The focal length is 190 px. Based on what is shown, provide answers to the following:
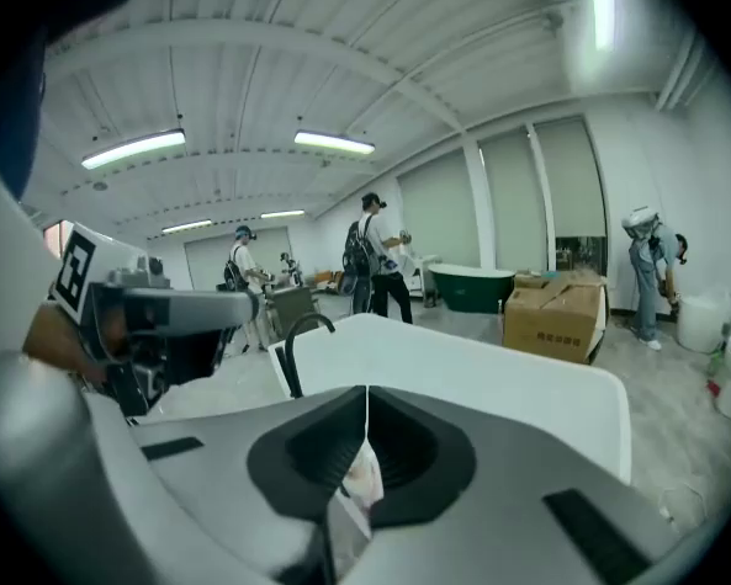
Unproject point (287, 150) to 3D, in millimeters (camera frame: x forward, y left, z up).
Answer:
(2440, 1255, 2286)

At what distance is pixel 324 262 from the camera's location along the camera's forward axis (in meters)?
5.69

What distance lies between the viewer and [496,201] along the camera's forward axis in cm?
236.6

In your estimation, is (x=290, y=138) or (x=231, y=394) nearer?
(x=231, y=394)

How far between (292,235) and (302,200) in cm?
110.9

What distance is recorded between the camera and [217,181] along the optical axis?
259.7cm

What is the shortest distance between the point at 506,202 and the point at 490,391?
290.7 cm

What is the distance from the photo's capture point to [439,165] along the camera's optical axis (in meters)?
2.86

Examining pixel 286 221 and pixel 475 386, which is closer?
pixel 475 386

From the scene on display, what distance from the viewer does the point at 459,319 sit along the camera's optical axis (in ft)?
7.70

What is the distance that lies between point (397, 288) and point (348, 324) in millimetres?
856

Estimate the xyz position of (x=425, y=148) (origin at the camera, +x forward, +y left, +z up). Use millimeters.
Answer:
(2832, -1110, 2674)

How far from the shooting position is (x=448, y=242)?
318.8cm

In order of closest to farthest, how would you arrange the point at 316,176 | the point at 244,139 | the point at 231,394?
the point at 231,394 → the point at 244,139 → the point at 316,176

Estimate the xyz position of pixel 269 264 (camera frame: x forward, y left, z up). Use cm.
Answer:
(489.5, 272.7, 80.5)

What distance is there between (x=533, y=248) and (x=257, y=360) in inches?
164.38

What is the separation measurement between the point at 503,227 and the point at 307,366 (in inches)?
125.19

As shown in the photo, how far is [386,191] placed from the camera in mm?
3856

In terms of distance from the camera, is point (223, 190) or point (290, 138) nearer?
point (290, 138)

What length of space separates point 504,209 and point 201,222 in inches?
245.00

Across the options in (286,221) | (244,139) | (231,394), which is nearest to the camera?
(231,394)

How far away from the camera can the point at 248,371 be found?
6.297 ft

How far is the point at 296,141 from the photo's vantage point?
1.84m
